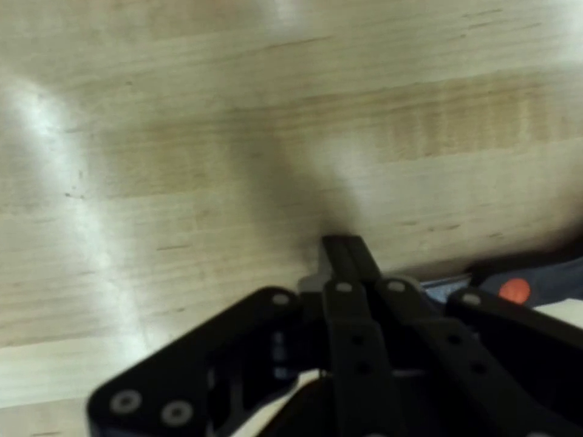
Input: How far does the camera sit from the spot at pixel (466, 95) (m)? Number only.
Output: 0.161
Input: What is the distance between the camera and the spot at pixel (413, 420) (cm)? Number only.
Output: 8.3
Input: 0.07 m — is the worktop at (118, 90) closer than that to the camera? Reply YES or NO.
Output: NO
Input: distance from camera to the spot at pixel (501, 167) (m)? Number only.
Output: 0.169
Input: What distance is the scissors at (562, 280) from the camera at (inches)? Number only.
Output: 6.8
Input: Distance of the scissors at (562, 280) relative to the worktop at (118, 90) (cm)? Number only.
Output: 17.6
